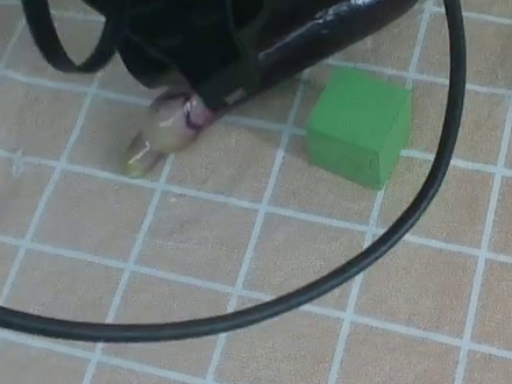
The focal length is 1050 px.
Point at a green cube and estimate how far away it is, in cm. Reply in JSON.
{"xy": [361, 126], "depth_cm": 43.6}
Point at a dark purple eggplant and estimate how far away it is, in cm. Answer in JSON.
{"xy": [335, 0], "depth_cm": 47.3}
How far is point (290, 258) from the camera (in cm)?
44.9
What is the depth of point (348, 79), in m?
0.450
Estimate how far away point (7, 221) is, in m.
0.470
